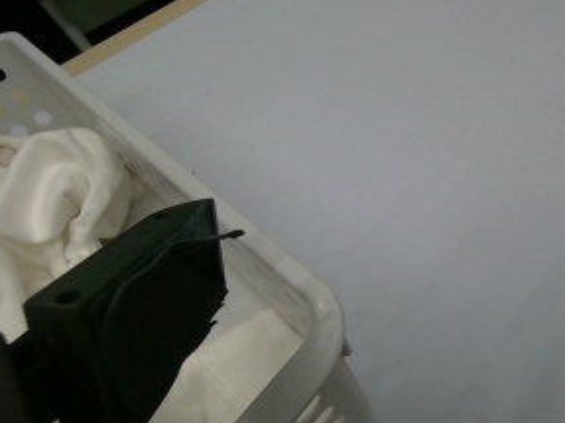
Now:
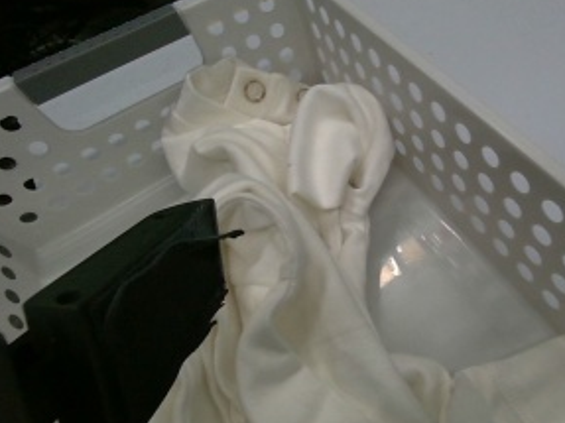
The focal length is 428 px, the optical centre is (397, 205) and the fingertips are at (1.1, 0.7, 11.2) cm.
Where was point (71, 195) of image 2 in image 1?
out of view
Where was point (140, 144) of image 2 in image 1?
out of view
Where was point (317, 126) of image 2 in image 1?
[42, 172]
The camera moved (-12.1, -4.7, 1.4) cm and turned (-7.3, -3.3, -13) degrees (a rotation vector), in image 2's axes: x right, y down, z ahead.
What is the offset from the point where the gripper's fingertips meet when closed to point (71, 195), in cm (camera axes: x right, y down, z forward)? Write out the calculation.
Same point in image 1: out of view, so can't triangulate
Estimated depth ≈ 22.9 cm
Right of the camera ≈ -17.7 cm
Down from the camera ≈ -0.6 cm
From the fingertips = (right, down, depth) - fingertips = (-17.7, -0.6, 22.9) - (1.1, 0.7, 11.2) = (-18.8, -1.3, 11.7) cm
Between the fingers? no
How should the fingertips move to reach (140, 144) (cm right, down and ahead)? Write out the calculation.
Same point in image 1: out of view, so can't triangulate
Estimated depth ≈ 23.4 cm
Right of the camera ≈ -14.2 cm
Down from the camera ≈ -3.4 cm
From the fingertips = (right, down, depth) - fingertips = (-14.2, -3.4, 23.4) - (1.1, 0.7, 11.2) = (-15.3, -4.1, 12.2) cm
Between the fingers? no
